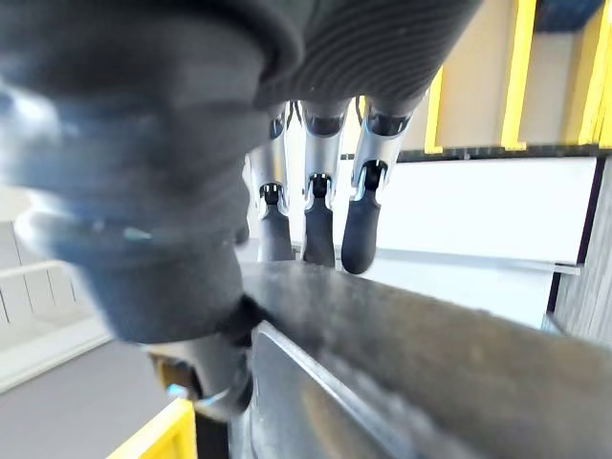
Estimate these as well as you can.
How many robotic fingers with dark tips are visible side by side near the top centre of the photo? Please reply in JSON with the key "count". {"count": 3}
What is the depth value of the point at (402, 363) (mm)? ~58 mm.
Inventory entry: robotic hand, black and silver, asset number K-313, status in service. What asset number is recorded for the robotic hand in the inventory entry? K-313
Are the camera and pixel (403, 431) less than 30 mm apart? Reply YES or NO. NO.
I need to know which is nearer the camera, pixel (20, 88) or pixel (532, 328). Pixel (20, 88).
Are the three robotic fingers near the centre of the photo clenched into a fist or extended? The three fingers are extended.
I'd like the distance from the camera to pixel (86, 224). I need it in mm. ~45 mm.
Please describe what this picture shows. The picture shows a close view of a black and silver robotic hand beside a dark, curved object, with white surfaces and yellow bars in the background.
